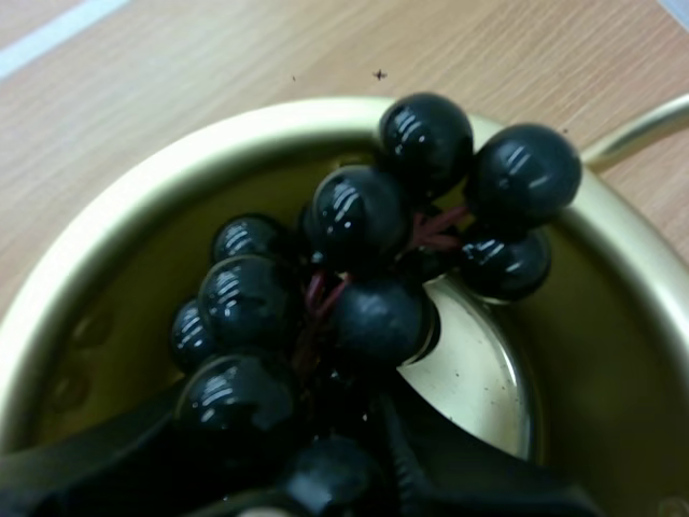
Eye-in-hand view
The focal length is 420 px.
Does the point at (x=137, y=233) or the point at (x=645, y=108) sit farther from the camera?
Answer: the point at (x=645, y=108)
Say the depth of the point at (x=580, y=136). No need to be exact.
Answer: about 7 in
Give the depth of the point at (x=626, y=57) relative to the camera. No need to be exact.
Answer: about 7 in
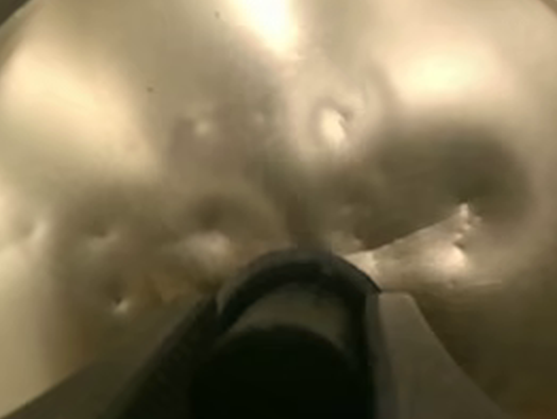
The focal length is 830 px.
Say the depth of the point at (x=528, y=122). No need to be exact.
Answer: about 6 in
Give the depth of the point at (x=254, y=343) relative to the camera. No need to be exact.
Answer: about 4 in
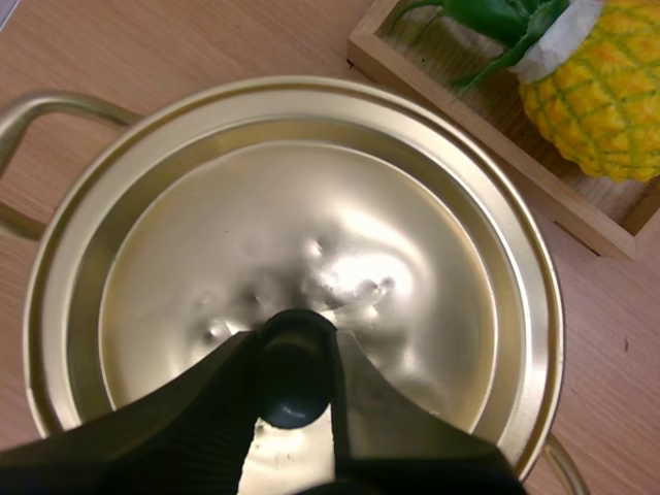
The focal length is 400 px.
Say the depth of the point at (x=502, y=433). No need to be exact.
Answer: about 5 in
Give the depth of the pot lid near (x=413, y=197) relative to the camera. No need to be exact.
Answer: about 5 in
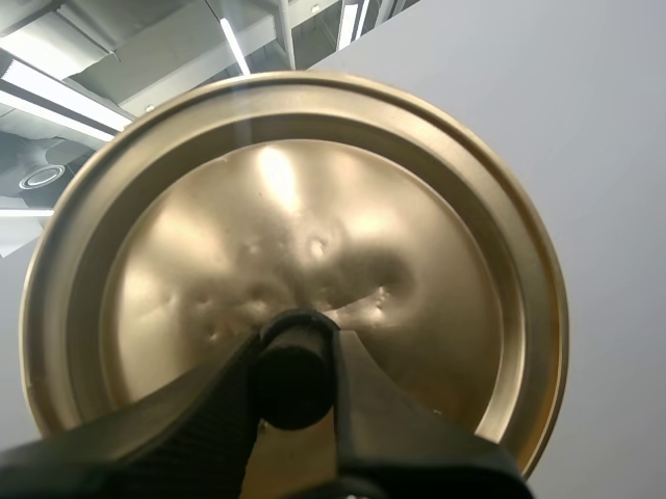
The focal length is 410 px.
Say the depth of the point at (x=612, y=177). No need to be exact.
Answer: about 14 in
Give the depth of the point at (x=543, y=168) relative to the camera. No need to be exact.
Answer: about 14 in
